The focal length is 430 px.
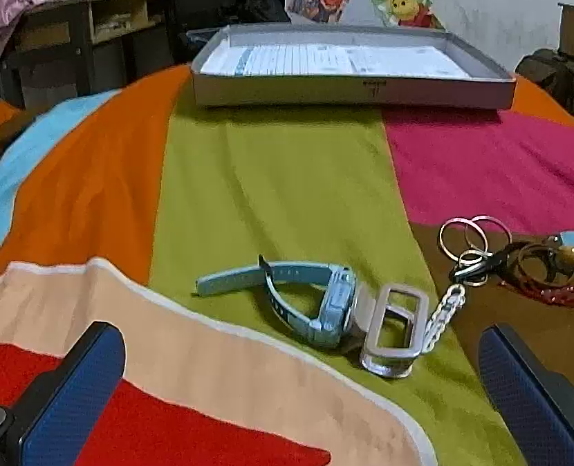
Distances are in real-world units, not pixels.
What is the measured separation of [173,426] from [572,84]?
148.8cm

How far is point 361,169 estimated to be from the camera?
0.381 metres

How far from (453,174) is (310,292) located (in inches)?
7.26

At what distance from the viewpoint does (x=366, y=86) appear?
39.2 centimetres

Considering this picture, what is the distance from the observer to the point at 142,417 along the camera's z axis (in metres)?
0.208

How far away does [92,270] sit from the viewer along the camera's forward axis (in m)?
0.289

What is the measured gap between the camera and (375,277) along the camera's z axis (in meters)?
0.314

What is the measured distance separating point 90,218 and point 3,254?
0.100m

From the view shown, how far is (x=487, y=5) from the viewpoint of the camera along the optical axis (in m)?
1.927

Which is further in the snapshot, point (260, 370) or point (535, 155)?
point (535, 155)

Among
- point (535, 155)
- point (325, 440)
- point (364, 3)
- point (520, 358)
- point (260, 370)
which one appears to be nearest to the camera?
point (520, 358)

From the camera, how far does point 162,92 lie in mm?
467

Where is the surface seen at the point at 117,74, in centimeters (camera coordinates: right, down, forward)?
(-89.8, -81.6, 199.5)

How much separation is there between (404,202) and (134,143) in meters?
0.268

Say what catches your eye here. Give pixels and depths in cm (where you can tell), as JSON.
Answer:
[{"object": "silver rectangular buckle", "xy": [395, 335], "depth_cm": 27.0}, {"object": "white chain", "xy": [446, 308]}, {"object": "yellow bead", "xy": [570, 255], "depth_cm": 29.7}, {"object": "shallow grey box", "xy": [357, 93], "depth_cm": 39.6}, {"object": "light-blue watch", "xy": [308, 296], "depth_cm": 30.4}, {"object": "red bead bracelet", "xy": [557, 294]}]

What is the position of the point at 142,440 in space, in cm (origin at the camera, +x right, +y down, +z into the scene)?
(-7.6, 10.9, 19.5)

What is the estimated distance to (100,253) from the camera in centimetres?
31.4

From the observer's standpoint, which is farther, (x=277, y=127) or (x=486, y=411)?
(x=277, y=127)
